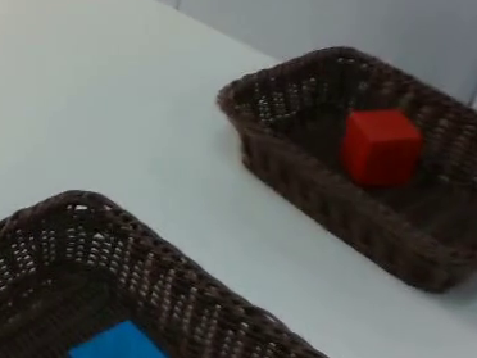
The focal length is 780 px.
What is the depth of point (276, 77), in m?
0.75
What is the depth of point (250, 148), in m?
0.72
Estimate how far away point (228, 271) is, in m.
0.65
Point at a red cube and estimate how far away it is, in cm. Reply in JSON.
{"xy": [382, 141], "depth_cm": 67.6}
